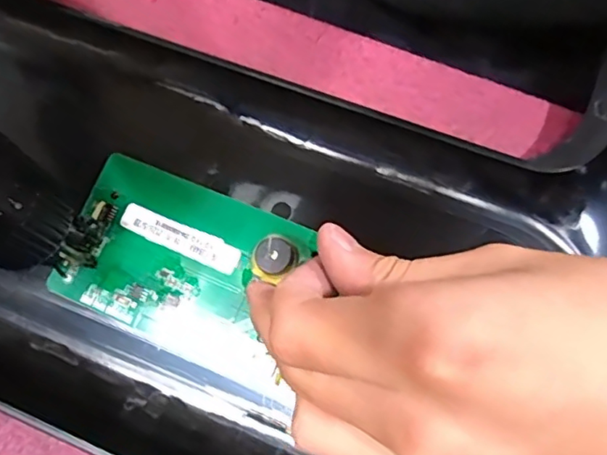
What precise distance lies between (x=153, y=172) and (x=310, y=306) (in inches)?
4.34

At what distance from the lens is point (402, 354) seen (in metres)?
0.126

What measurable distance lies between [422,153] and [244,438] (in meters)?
0.128

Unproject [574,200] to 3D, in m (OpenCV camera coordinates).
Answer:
(0.102, -0.010, 0.215)

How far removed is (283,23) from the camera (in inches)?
9.68

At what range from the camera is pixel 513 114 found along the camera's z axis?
0.229 m

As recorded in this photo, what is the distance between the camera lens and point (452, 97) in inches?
9.18

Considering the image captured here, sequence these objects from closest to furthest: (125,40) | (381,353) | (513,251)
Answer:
(381,353) → (513,251) → (125,40)

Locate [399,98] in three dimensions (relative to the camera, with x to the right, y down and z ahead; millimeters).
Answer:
(39, -53, 235)

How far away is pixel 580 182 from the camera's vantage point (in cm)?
21.5

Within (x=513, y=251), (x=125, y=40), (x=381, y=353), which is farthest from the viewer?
(x=125, y=40)

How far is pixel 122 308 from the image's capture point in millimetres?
219

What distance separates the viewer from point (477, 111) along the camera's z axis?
0.231 meters

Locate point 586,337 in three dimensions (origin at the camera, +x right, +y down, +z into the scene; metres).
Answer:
(0.063, 0.025, 0.126)

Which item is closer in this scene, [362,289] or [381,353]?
[381,353]

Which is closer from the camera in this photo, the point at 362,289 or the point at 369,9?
the point at 362,289

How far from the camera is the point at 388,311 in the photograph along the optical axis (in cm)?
13.3

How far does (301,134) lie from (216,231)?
0.172 ft

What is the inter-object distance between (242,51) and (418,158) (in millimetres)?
88

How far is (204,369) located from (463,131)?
0.138 metres

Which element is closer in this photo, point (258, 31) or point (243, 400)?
point (243, 400)

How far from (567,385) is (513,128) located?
131 millimetres

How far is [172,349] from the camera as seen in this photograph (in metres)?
0.218
